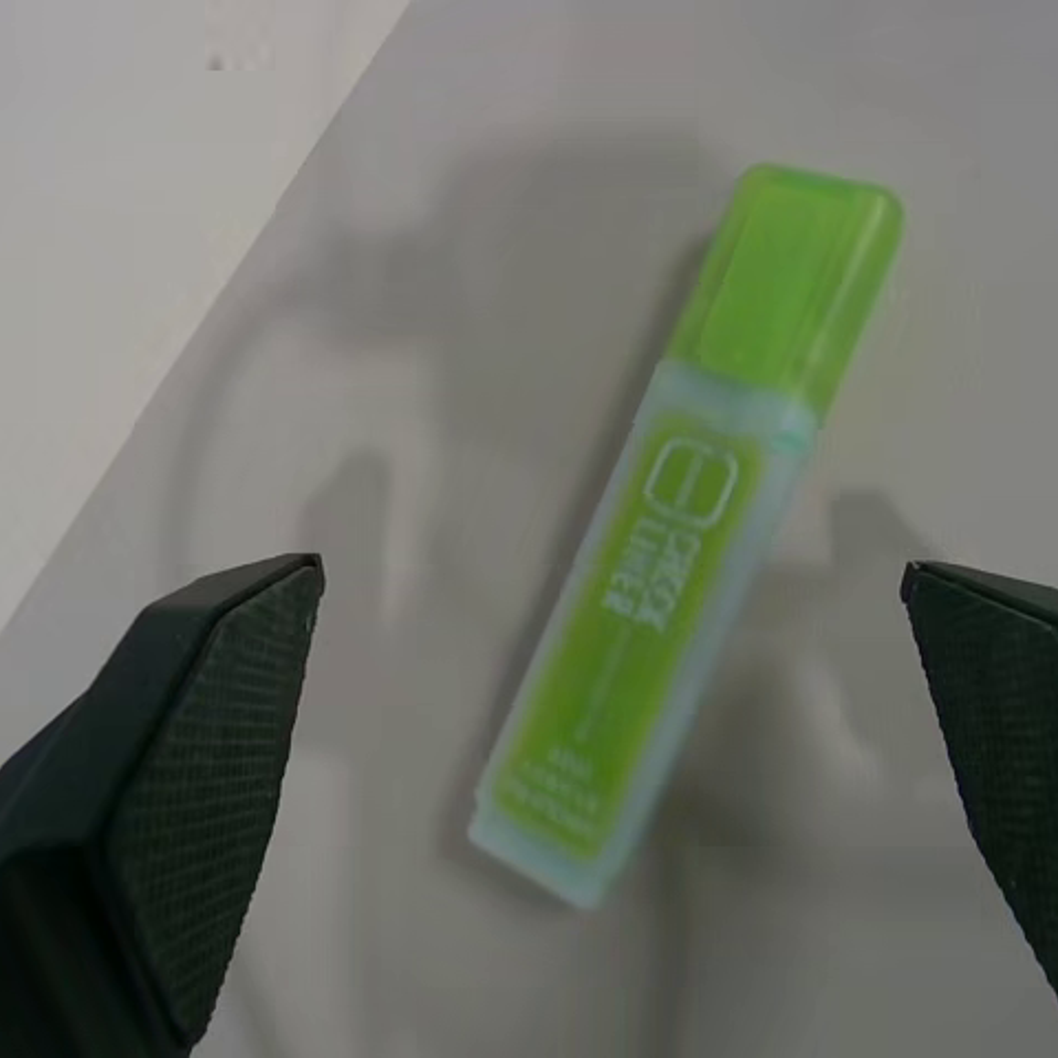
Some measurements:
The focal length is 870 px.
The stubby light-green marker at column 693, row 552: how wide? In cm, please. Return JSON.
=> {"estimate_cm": 2.4}
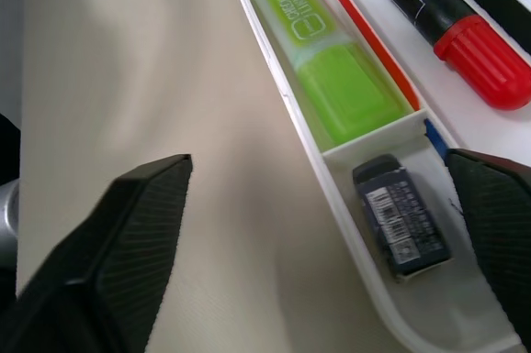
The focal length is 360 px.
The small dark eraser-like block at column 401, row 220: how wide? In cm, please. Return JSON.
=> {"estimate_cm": 1.7}
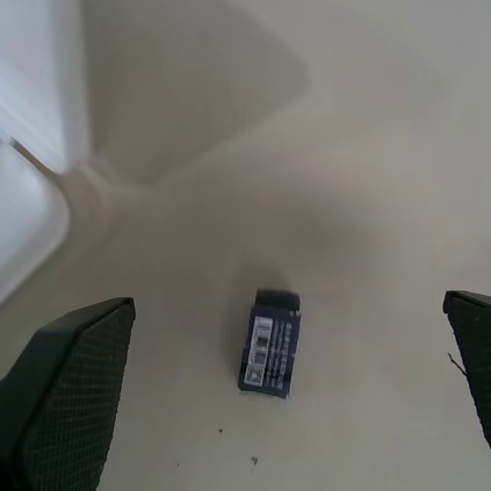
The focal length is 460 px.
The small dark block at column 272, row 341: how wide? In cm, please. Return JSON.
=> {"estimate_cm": 1.5}
